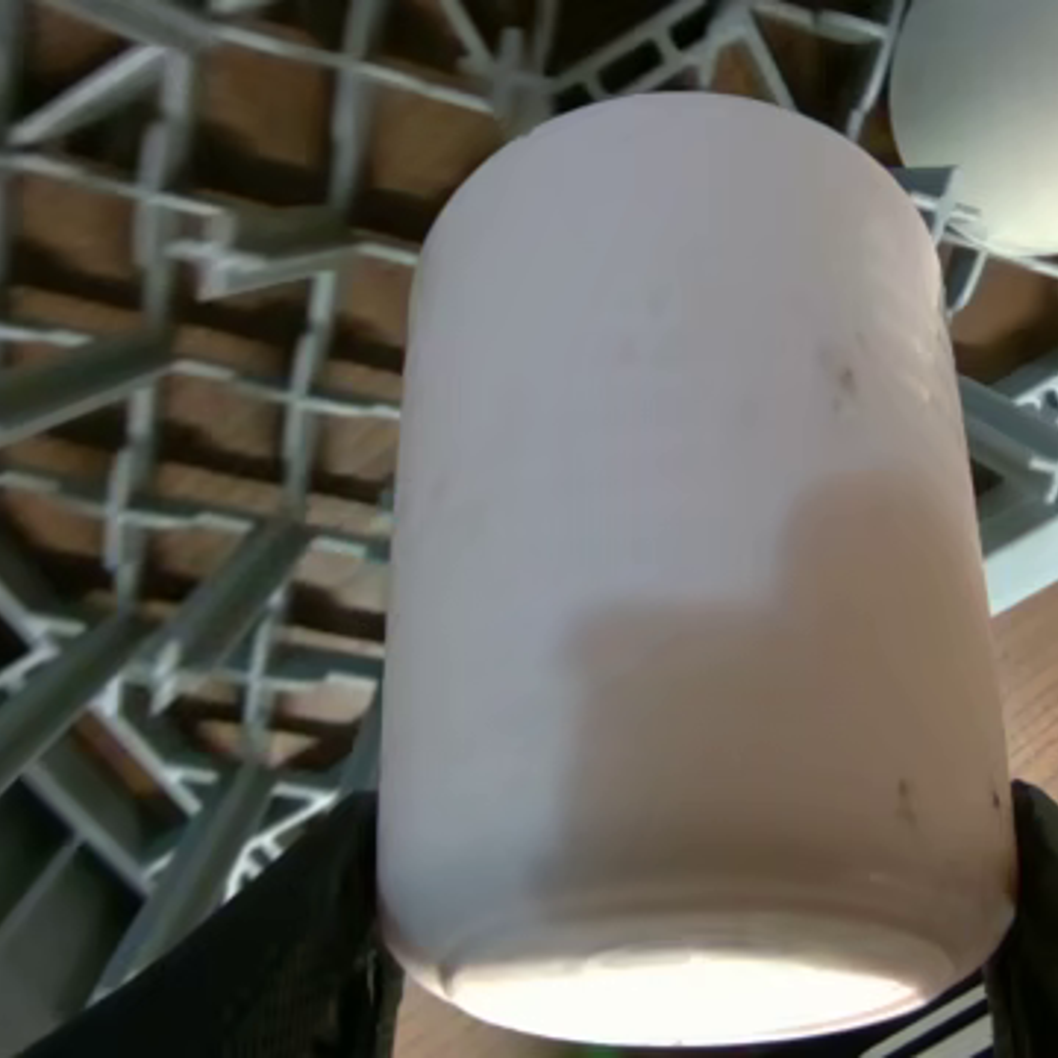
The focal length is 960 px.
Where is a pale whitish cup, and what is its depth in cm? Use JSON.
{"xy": [697, 839], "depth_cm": 7.1}
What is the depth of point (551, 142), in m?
0.100
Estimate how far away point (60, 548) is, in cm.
24.9
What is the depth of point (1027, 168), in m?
0.173
